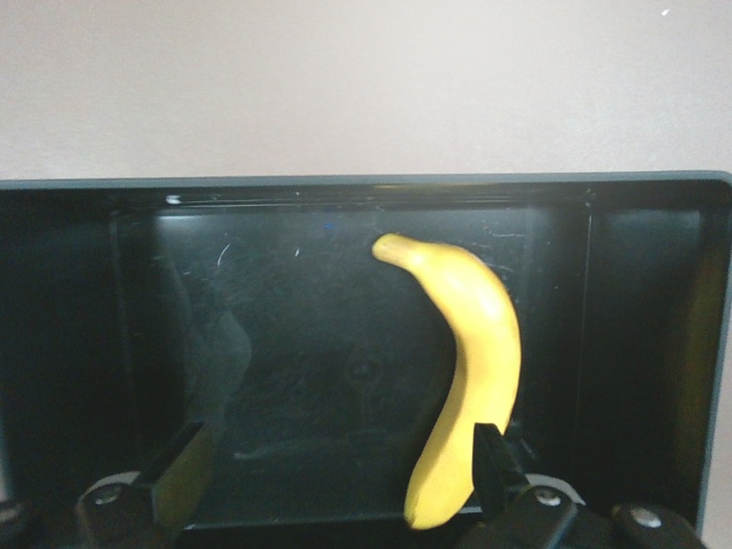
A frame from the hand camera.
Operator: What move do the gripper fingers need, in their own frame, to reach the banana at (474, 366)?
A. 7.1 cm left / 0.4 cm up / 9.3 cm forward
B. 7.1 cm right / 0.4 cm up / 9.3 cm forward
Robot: B
